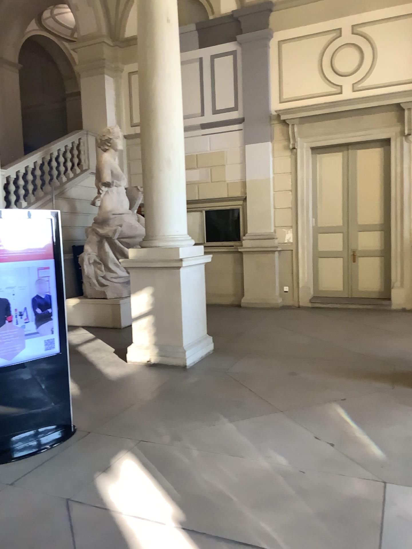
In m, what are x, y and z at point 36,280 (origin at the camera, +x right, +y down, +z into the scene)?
(-1.32, 0.10, 3.58)

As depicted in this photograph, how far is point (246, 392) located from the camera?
14.7 feet

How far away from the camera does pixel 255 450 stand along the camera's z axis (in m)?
3.26

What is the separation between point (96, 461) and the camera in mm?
3186

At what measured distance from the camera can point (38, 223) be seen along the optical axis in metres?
3.54

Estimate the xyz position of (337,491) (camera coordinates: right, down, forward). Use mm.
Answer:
(788, 1331, 2721)

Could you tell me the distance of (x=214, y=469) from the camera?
9.91 feet

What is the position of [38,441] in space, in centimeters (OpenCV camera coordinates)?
(-122, 128, 335)

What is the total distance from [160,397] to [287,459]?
5.40ft

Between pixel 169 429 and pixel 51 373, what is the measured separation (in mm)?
1040

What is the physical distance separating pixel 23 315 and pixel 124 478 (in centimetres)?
146

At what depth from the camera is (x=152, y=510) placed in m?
2.61

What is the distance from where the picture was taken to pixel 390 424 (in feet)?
11.9

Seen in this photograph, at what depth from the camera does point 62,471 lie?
3.06 meters

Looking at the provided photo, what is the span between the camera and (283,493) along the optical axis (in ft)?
8.94
